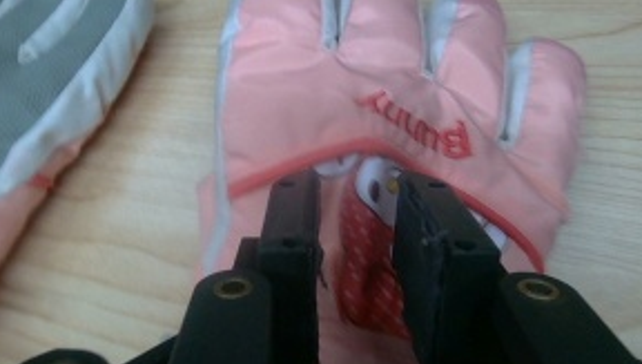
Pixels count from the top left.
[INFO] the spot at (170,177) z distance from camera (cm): 17.0
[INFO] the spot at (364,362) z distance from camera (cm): 10.6
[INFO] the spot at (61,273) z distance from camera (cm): 15.9
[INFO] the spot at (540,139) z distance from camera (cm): 13.6
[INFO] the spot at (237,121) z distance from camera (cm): 13.4
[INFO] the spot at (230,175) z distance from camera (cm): 12.8
